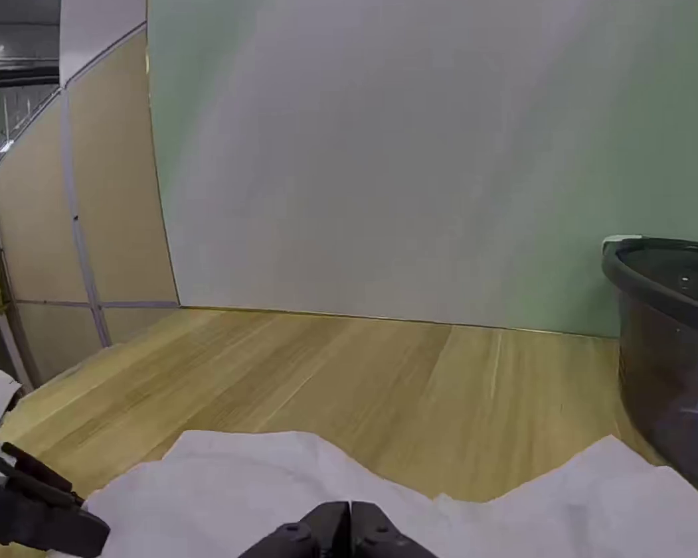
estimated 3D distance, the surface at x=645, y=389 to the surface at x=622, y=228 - 25.6 cm
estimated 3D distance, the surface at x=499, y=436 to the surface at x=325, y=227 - 40.9 cm
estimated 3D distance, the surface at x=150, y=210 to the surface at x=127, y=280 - 21.7 cm
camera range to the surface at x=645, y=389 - 25.2 cm
